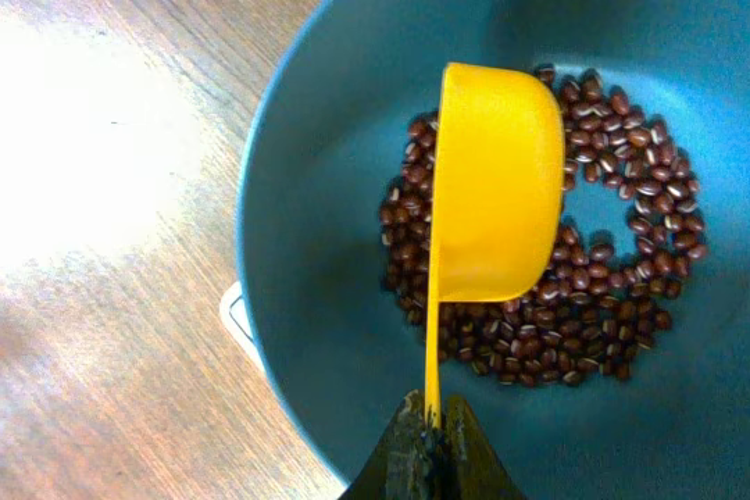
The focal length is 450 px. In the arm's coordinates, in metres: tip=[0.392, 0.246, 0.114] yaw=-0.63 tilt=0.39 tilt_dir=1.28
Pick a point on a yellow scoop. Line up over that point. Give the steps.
Yellow scoop: at (502, 136)
Going straight down, the gripper lands at: (468, 328)
Error right in the picture ~ 0.012 m
Error up in the picture ~ 0.061 m
Picture right, in the arm's axes = (cos(yaw), sin(yaw)) = (cos(-0.63), sin(-0.63)) = (0.808, -0.589)
Picture up, in the arm's axes = (-sin(yaw), cos(yaw)) = (0.589, 0.808)
Move = error right * picture right + error up * picture up = 0.012 * (0.808, -0.589) + 0.061 * (0.589, 0.808) = (0.046, 0.042) m
New position = tip + move = (0.392, 0.246) + (0.046, 0.042) = (0.438, 0.288) m
Length of the move = sqrt(0.046**2 + 0.042**2) = 0.062 m
Already lined up (within 0.02 m)? 0.062 >= 0.02, so no
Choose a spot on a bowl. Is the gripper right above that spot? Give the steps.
Bowl: at (745, 417)
Going straight down, the gripper lands at: (468, 328)
Error right in the picture ~ 0.082 m
Error up in the picture ~ -0.016 m
Picture right, in the arm's axes = (cos(yaw), sin(yaw)) = (cos(-0.63), sin(-0.63)) = (0.808, -0.589)
Picture up, in the arm's axes = (-sin(yaw), cos(yaw)) = (0.589, 0.808)
Move = error right * picture right + error up * picture up = 0.082 * (0.808, -0.589) + (-0.016) * (0.589, 0.808) = (0.057, -0.061) m
New position = tip + move = (0.392, 0.246) + (0.057, -0.061) = (0.449, 0.185) m
Length of the move = sqrt(0.057**2 + (-0.061)**2) = 0.083 m
Lined up (within 0.02 m)? 0.083 >= 0.02, so no
